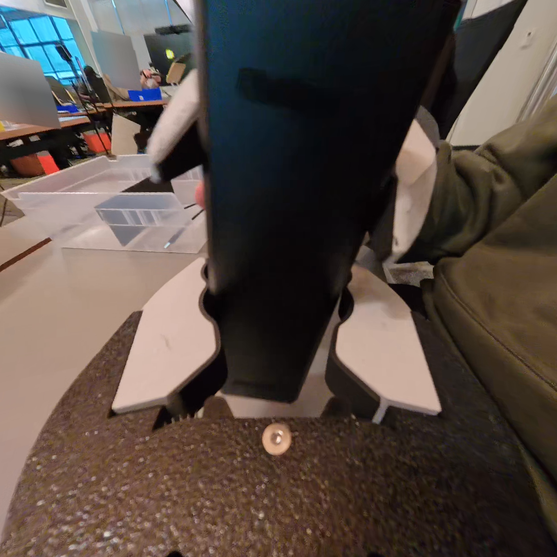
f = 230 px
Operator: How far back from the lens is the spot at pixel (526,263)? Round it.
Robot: Somewhere near 8 inches.
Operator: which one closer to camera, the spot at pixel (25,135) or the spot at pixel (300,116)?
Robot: The closer one is the spot at pixel (300,116).
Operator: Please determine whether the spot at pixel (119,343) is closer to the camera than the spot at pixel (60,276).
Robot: Yep
